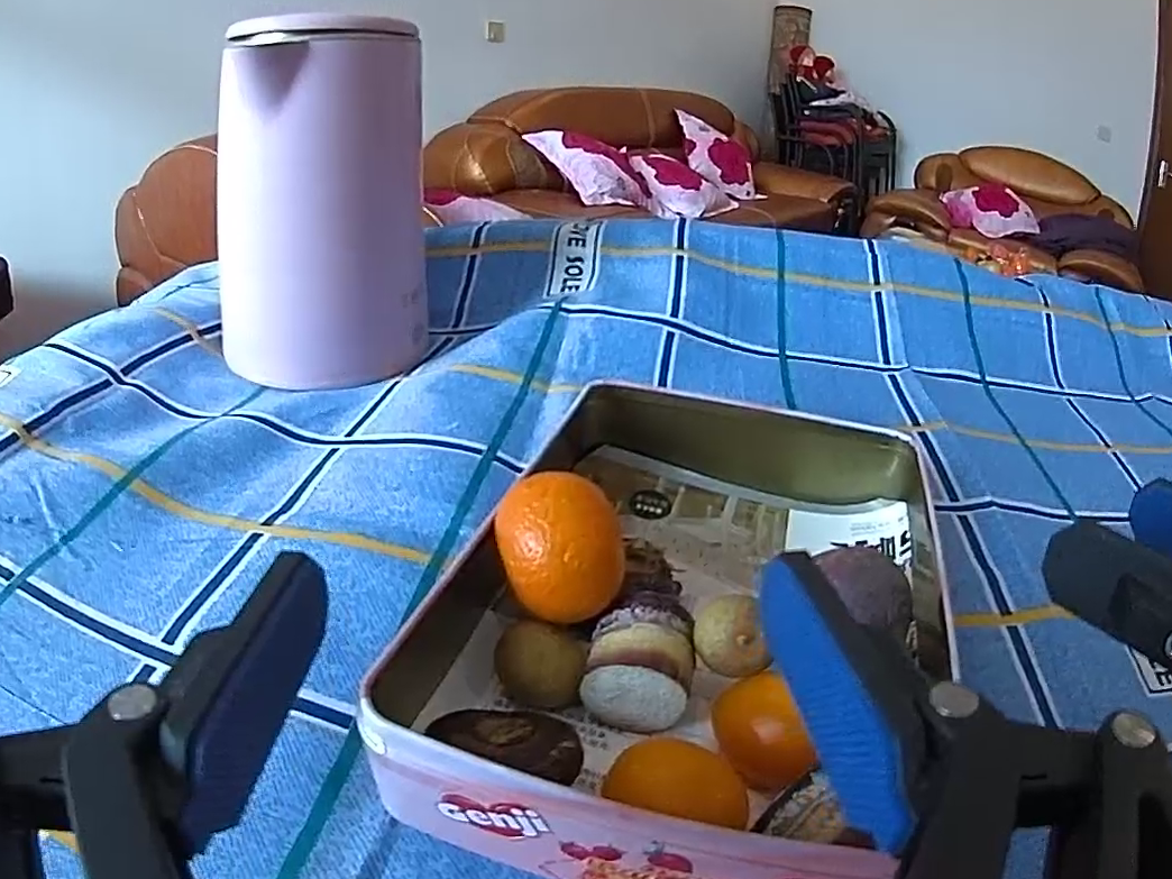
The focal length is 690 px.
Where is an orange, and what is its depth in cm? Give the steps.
Location: (557, 527)
Opposite edges: (540, 472), (583, 620)
Size in the image = √((583 − 540)² + (620 − 472)²) = 154 px
True size ≈ 4.7 cm
Depth = focal length × true size / size in the image = 690 × 4.7 / 154 = 21.1 cm
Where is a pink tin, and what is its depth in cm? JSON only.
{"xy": [706, 871], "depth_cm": 12.1}
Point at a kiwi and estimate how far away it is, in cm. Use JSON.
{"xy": [538, 659], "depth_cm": 19.1}
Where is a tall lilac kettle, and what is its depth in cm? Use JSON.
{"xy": [320, 101], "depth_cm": 32.9}
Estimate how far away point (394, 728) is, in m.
0.139
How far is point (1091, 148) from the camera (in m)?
2.903
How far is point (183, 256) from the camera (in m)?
1.475
